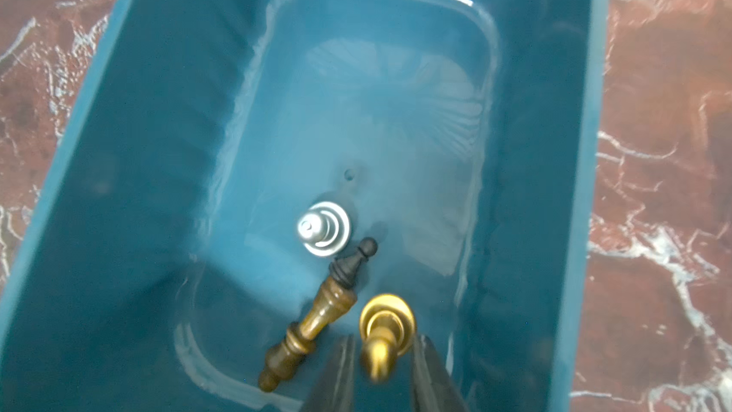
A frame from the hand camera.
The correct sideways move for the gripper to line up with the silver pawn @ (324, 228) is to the left.
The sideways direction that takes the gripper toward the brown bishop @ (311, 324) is left.
